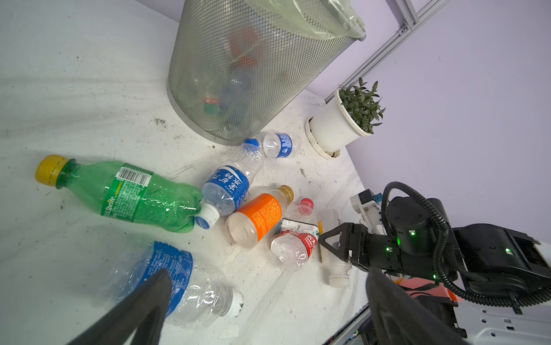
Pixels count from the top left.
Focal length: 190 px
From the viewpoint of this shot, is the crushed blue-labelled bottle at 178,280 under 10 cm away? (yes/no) No.
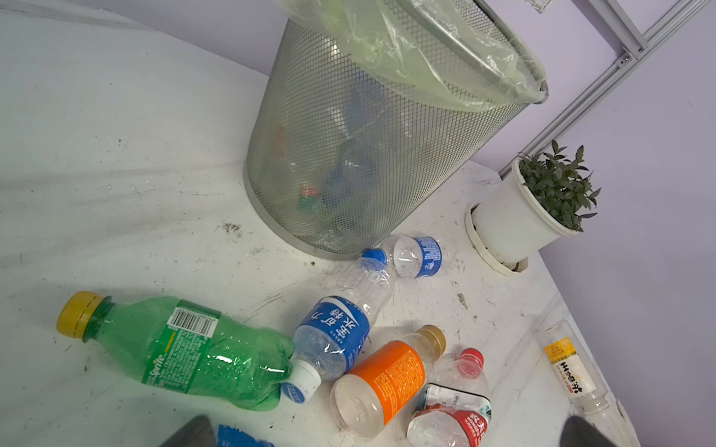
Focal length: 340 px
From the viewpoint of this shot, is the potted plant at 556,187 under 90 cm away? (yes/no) Yes.
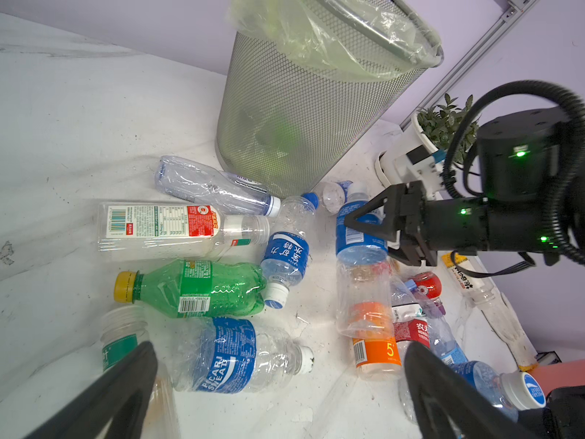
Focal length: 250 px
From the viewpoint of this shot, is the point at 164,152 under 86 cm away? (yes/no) Yes.
